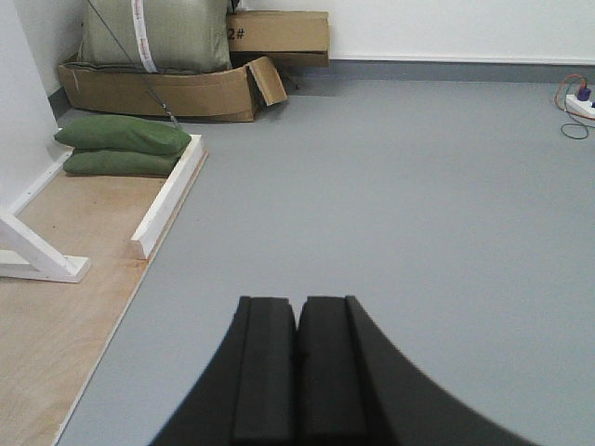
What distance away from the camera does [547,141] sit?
201.3cm

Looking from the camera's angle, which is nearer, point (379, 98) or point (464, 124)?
point (464, 124)

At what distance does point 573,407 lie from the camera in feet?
3.447

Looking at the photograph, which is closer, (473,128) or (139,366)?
(139,366)

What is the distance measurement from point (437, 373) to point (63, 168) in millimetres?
1554

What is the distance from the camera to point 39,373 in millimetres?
1146

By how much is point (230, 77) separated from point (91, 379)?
1.392 m

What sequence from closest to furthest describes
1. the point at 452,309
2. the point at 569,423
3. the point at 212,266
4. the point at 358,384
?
the point at 358,384
the point at 569,423
the point at 452,309
the point at 212,266

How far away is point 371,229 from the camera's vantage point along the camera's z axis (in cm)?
156.8

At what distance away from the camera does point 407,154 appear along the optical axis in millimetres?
1954

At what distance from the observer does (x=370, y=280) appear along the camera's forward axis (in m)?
1.380

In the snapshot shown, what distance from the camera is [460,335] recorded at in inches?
47.82

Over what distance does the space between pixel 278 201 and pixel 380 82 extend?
1.233 metres

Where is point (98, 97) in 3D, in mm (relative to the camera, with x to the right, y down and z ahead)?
(-955, -543, 2248)

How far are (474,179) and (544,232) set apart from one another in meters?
0.346

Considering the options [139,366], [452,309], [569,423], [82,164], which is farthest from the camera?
[82,164]

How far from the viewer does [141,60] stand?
2.035 m

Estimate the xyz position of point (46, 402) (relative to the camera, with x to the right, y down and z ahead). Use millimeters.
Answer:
(-582, 453, 1085)

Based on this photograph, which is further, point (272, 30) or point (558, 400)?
point (272, 30)

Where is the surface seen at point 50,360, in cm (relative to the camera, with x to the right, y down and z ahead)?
(-62.0, 38.3, 118.0)

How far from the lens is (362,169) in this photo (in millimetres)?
1870

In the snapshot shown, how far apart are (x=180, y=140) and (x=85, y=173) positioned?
1.329 feet

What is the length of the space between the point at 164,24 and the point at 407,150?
1.175 m
